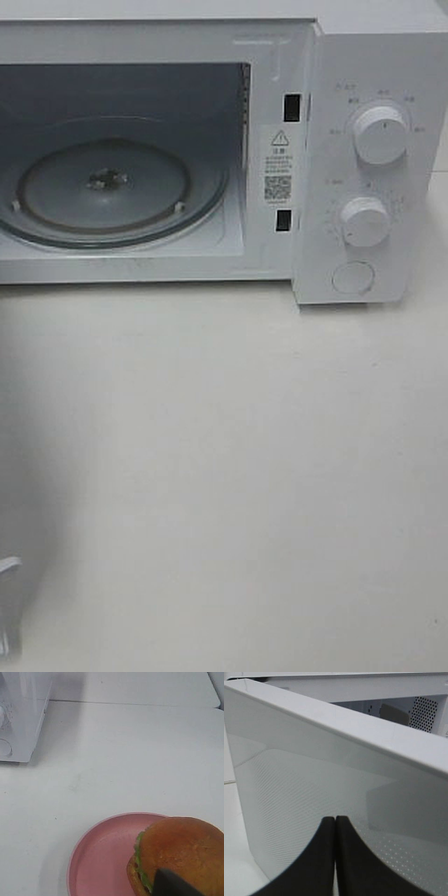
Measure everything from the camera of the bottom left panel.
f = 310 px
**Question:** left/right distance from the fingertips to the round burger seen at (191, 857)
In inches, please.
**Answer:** Right by 4.7 inches

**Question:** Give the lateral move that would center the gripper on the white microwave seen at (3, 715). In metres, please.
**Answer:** Left by 0.087 metres

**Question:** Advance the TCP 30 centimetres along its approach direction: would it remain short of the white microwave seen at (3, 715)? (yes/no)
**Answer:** Yes

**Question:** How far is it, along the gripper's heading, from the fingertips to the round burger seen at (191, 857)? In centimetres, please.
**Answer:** About 15.3 centimetres

